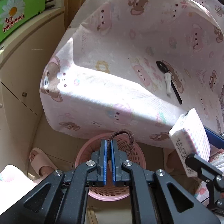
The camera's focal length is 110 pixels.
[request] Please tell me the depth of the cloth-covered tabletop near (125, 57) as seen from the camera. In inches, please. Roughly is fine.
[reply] It's roughly 8 in from the lens.
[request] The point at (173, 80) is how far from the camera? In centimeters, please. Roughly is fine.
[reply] It's roughly 22 cm from the lens.
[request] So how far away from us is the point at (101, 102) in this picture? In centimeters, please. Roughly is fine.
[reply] Around 15 cm.
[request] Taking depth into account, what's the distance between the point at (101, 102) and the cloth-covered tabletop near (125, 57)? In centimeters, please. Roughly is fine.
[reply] Estimated: 12 cm.
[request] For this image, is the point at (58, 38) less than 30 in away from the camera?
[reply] Yes.
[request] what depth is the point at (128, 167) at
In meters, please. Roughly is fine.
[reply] Roughly 0.07 m.
